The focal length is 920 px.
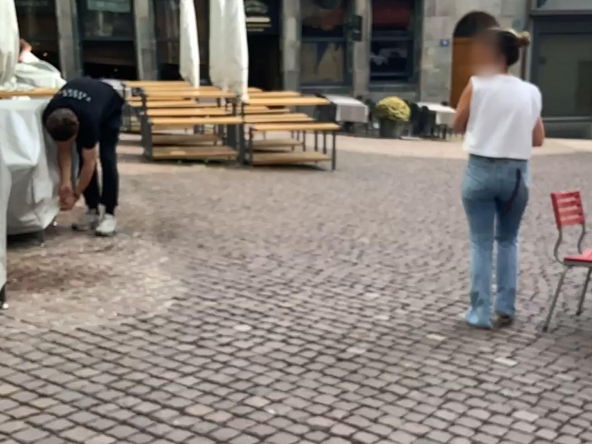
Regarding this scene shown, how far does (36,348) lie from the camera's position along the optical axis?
13.6 feet

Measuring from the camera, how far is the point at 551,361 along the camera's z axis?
14.6 ft

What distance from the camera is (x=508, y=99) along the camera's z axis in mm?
4746

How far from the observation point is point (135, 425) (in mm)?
3342

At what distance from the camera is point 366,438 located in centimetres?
336

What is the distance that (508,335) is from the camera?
4.84 m

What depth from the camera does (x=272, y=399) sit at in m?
3.69

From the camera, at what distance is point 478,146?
15.8ft
